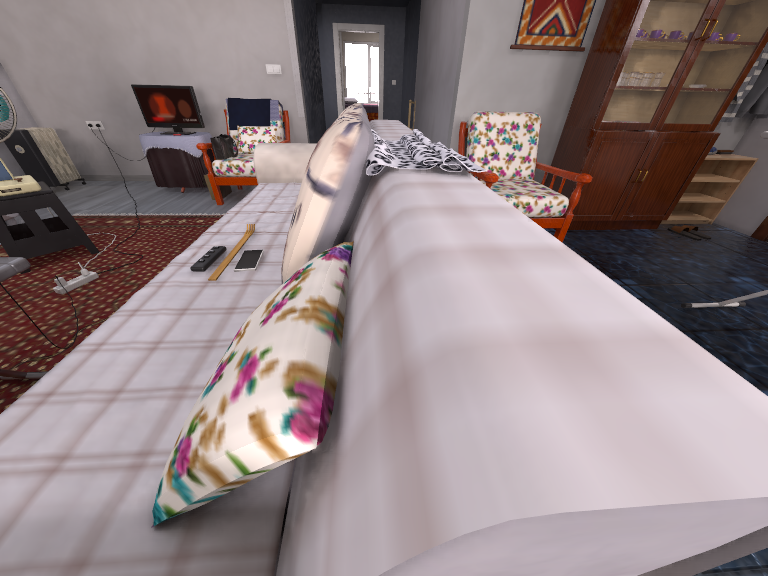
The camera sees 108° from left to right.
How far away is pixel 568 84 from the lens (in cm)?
226.9

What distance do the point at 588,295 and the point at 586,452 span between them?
0.148m

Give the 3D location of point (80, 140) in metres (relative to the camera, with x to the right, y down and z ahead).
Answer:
(-3.597, -1.748, 3.330)

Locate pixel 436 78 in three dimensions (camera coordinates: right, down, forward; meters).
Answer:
(0.537, -2.145, 2.877)

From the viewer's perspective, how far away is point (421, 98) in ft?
11.873

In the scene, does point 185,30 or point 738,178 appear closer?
point 738,178

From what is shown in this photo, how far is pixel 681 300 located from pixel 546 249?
214.7 cm

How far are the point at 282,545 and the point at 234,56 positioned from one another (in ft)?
13.463

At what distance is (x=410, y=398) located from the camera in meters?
0.190

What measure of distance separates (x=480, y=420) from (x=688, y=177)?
11.290 feet

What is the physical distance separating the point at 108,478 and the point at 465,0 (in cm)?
306.2

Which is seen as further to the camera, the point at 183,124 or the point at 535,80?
the point at 183,124

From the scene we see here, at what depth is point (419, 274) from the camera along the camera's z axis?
27.3 cm

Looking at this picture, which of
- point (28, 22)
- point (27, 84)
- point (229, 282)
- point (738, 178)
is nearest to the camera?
point (229, 282)

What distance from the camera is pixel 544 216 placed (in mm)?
2010

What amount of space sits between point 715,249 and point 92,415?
3761mm

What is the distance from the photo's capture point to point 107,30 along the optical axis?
2817mm

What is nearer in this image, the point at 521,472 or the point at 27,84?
the point at 521,472

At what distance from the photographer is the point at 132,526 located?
0.407m

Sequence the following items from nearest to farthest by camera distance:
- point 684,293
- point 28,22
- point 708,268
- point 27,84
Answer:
point 684,293, point 708,268, point 28,22, point 27,84

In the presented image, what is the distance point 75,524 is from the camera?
407 millimetres

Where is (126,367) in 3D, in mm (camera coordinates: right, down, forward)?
(-583, 180, 636)

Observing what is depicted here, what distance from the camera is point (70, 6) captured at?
2.707 meters
